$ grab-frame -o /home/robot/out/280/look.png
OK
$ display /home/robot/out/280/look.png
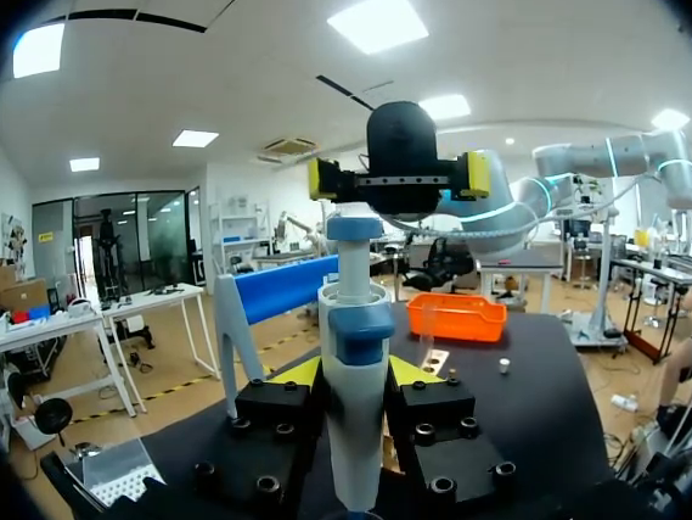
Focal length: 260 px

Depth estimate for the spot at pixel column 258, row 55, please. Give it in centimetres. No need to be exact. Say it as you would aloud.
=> One hundred fifty-nine centimetres
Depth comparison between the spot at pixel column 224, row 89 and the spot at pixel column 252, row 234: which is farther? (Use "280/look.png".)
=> The spot at pixel column 252, row 234
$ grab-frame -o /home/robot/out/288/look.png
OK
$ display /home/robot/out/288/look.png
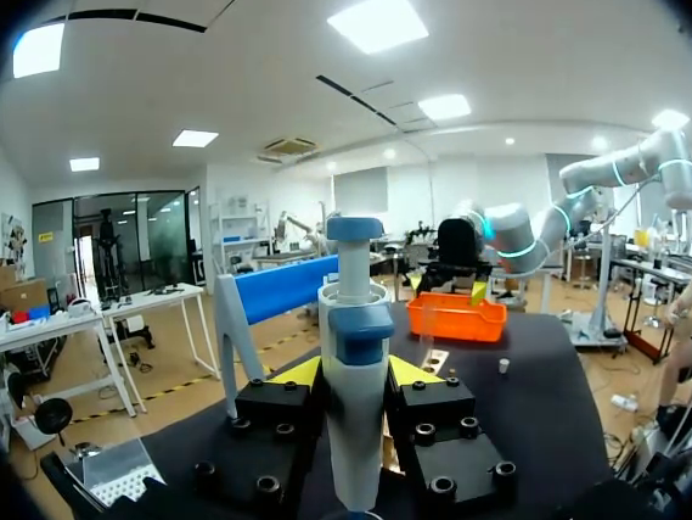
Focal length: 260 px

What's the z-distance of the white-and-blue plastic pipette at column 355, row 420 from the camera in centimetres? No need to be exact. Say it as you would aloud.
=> Nine centimetres
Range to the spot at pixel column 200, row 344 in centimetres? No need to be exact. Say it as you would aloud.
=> Two hundred thirty-seven centimetres
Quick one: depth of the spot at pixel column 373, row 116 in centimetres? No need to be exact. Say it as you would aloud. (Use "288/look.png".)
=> Three hundred twenty centimetres
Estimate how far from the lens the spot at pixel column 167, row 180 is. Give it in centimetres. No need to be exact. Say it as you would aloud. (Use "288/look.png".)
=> Four hundred sixty-four centimetres
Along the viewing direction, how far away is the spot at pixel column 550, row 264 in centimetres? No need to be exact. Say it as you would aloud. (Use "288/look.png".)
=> One hundred fifty-five centimetres
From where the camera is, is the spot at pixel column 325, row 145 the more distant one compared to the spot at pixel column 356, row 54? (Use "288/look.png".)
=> Yes
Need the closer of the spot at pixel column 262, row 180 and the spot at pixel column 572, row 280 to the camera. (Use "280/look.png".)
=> The spot at pixel column 572, row 280
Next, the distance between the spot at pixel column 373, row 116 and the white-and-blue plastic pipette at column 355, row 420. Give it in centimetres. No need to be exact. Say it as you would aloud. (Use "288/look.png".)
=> Three hundred seventy-five centimetres
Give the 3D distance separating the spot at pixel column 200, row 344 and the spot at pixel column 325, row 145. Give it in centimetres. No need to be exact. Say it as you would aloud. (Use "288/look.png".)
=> Three hundred eighty-two centimetres
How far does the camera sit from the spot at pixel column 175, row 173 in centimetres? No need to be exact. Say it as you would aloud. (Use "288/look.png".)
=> Four hundred forty-six centimetres
